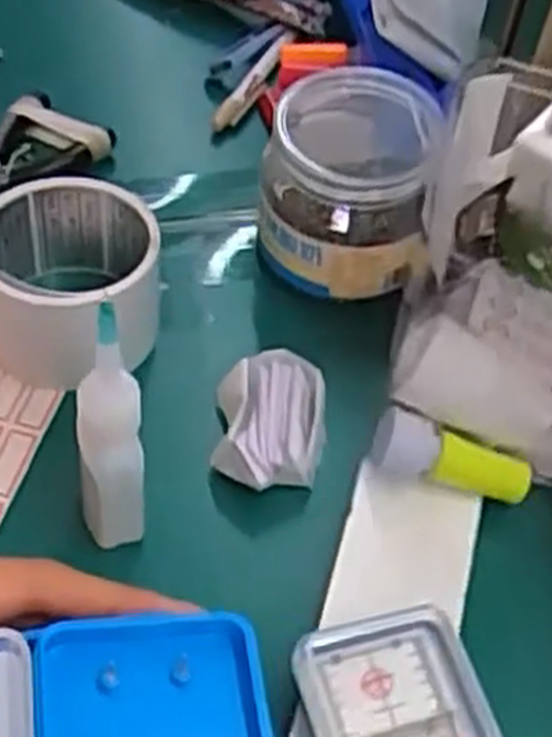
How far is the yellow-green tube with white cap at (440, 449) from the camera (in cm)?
41.0
